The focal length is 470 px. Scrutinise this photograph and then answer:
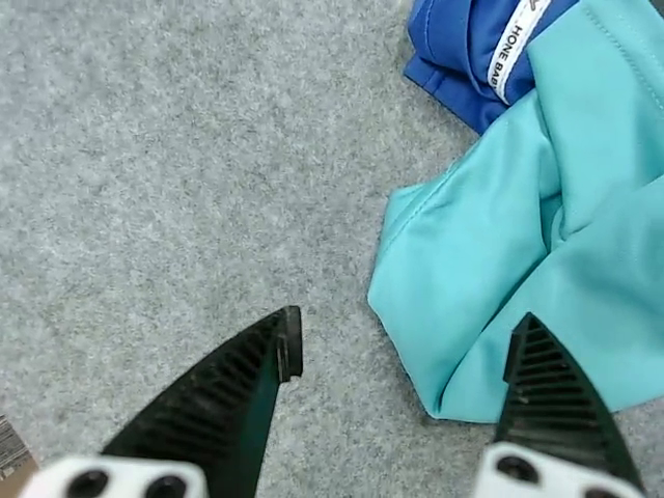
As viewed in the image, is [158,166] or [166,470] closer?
[166,470]

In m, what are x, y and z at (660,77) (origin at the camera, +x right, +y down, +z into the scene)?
(0.130, -0.063, 0.179)

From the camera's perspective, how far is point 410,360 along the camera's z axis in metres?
0.218

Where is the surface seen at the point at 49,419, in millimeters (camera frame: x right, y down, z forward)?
(-134, 88, 235)

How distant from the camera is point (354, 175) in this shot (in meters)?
0.230

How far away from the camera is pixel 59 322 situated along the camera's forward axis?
233mm

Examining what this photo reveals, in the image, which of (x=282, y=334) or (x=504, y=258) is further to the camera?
(x=504, y=258)

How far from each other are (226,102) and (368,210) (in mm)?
86

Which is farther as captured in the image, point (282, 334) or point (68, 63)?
point (68, 63)

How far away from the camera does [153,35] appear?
0.228 metres

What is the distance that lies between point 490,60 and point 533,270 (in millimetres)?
92

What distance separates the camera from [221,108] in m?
0.228

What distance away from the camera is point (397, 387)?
233mm

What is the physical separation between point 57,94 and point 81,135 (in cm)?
2.3

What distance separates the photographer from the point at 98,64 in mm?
229

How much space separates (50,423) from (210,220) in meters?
0.129

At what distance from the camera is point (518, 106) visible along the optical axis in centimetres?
19.6
